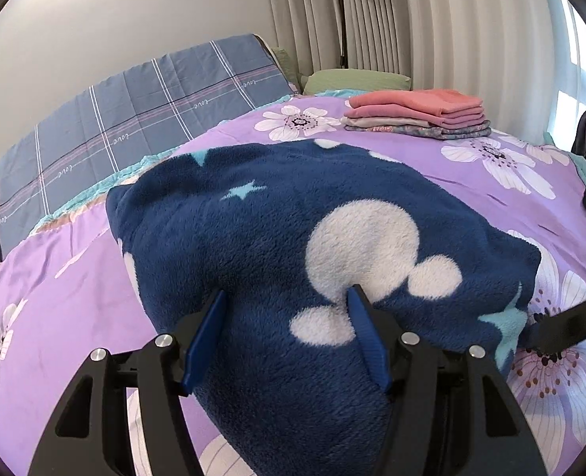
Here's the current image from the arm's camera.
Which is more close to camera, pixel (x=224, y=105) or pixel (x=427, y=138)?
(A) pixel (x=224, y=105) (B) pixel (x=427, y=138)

B

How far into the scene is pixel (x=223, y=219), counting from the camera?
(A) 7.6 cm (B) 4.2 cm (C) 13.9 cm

C

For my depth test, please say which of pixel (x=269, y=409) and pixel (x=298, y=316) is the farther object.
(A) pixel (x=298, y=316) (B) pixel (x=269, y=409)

A

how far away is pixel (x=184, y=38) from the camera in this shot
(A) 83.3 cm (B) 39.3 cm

A

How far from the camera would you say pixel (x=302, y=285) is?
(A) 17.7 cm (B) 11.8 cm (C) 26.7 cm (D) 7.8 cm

B

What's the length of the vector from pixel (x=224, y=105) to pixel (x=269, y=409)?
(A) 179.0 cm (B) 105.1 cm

B

